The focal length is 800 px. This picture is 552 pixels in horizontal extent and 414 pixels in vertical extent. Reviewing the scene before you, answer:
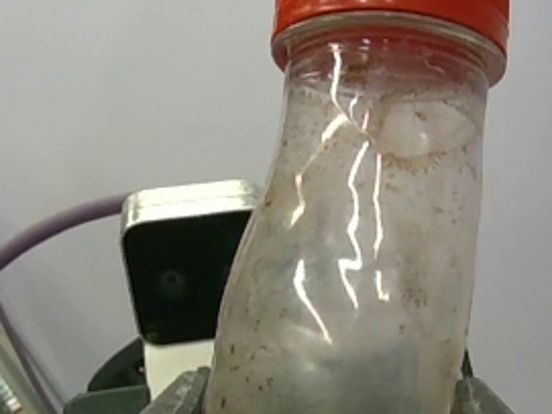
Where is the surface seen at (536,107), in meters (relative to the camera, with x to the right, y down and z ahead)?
(0.228, -0.088, 0.687)

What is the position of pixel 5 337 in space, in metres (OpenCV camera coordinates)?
(-0.255, 0.125, 0.783)

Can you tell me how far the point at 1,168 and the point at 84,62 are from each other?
0.131m

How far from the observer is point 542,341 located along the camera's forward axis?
0.703 m

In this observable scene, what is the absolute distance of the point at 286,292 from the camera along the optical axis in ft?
0.365

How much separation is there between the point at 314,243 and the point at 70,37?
701 mm

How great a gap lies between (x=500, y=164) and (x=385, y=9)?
0.605 m

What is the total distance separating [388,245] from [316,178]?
0.015 meters

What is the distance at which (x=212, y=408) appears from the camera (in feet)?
0.372

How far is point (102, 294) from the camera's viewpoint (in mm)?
788

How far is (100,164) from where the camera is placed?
775 millimetres

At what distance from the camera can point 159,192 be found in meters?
0.234

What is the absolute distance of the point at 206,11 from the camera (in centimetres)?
74.1

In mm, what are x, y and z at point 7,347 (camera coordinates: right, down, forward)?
(-252, 134, 780)

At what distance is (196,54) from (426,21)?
0.641 metres

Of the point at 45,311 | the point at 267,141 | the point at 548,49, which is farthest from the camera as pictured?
the point at 45,311

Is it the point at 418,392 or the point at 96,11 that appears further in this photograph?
the point at 96,11

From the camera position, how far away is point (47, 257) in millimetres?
797

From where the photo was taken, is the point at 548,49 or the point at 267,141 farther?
the point at 267,141

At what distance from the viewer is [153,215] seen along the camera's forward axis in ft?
0.738

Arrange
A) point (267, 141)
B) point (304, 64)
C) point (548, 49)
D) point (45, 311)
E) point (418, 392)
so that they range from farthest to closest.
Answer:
point (45, 311), point (267, 141), point (548, 49), point (304, 64), point (418, 392)

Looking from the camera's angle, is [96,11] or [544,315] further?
[96,11]

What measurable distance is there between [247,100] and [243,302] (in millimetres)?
632
